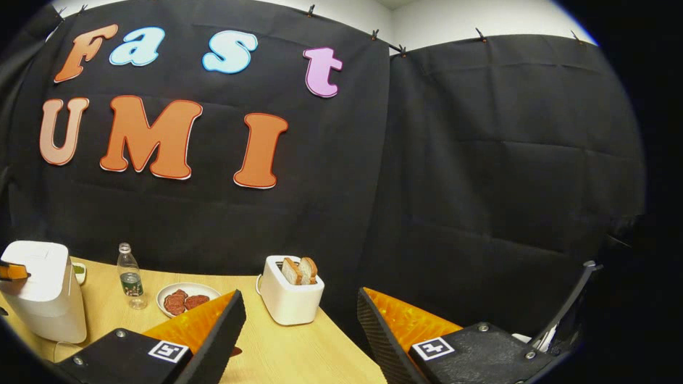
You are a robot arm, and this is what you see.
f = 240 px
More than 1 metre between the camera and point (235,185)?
No.

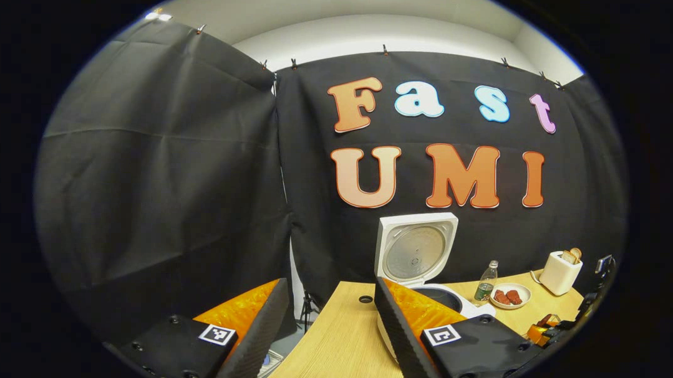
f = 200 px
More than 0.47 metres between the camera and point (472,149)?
Yes.

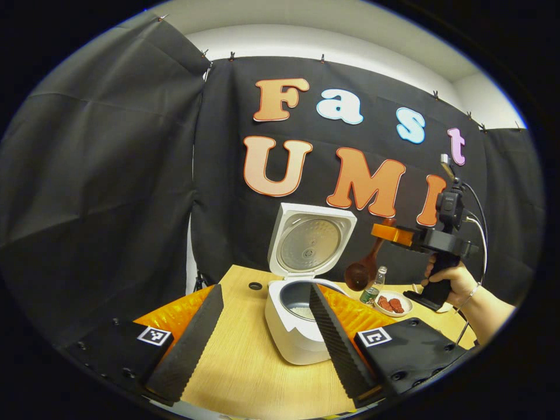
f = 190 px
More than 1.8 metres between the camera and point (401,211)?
No.

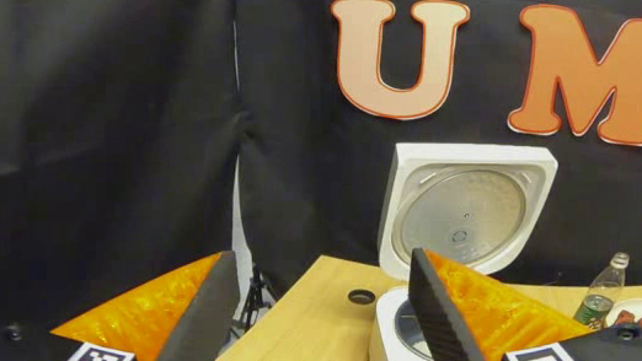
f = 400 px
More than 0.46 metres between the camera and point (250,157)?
Yes.

